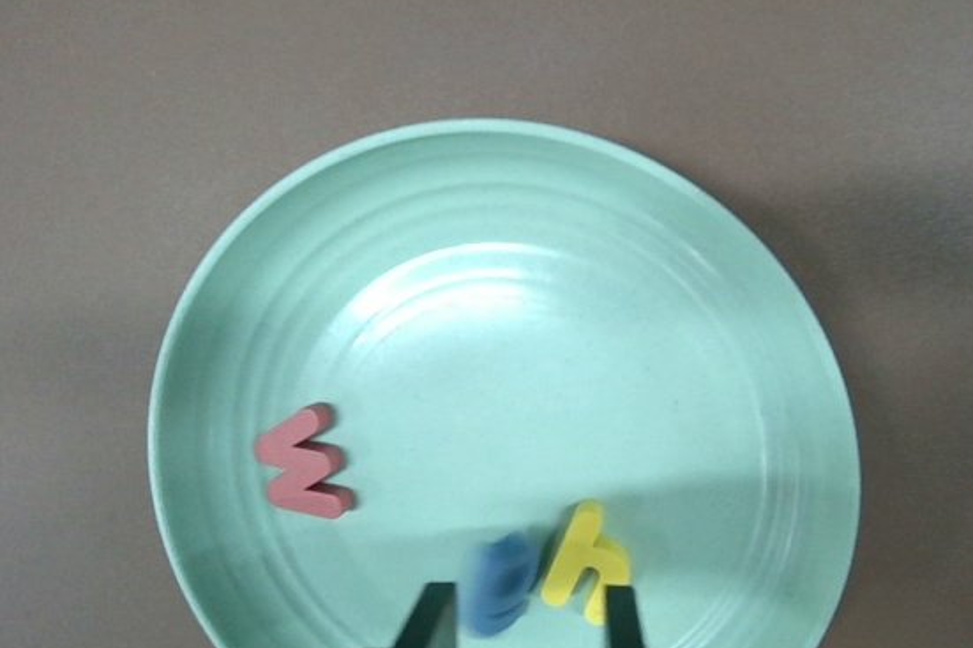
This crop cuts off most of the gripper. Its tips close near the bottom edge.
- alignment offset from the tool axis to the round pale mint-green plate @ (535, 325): Right 0 mm, then up 76 mm.
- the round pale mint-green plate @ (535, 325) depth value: 199 mm.
